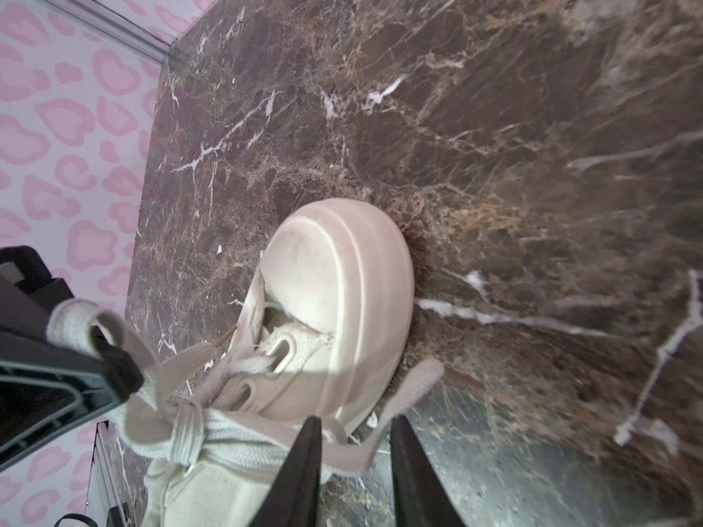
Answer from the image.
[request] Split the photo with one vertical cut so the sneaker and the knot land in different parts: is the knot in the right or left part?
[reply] left
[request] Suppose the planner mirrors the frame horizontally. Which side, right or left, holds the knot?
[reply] right
